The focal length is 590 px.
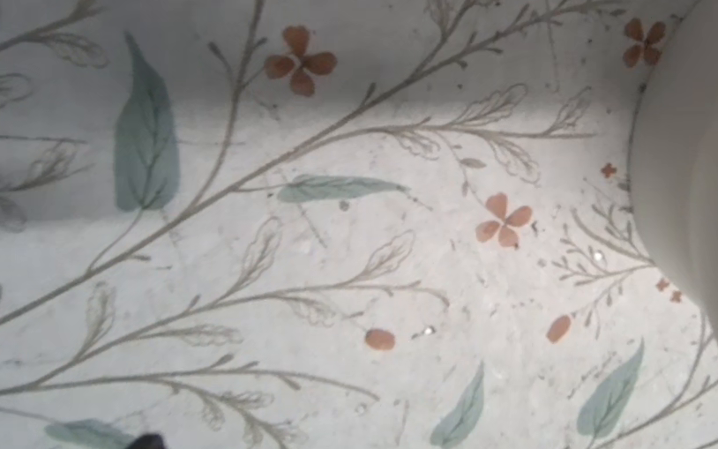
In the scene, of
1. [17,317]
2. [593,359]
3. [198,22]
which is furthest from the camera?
[593,359]

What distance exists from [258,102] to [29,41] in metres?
0.045

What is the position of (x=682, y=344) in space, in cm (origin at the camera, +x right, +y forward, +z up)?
(9.8, 17.3, -3.4)

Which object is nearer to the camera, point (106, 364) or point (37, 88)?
point (37, 88)

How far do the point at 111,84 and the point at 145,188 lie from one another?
22 mm

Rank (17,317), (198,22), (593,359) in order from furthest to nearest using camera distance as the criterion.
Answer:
(593,359), (17,317), (198,22)

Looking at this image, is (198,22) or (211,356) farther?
(211,356)

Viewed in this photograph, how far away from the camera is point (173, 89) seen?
0.432 ft

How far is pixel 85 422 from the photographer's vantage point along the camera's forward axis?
0.160 meters

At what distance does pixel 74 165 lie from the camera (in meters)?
0.136

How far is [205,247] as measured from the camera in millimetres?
146

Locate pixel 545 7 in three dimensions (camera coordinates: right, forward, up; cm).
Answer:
(4.4, 13.1, 4.8)

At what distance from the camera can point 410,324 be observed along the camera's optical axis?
0.160 metres

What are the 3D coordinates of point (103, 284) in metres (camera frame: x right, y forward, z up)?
(-0.055, 0.147, -0.011)

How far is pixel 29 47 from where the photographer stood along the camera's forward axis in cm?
12.6

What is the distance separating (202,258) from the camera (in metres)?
0.147

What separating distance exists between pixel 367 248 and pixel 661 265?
0.269ft

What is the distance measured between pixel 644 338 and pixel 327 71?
117 mm

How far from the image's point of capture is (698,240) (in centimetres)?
11.6

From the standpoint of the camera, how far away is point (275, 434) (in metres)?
0.168

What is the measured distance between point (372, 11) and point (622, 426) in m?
0.139
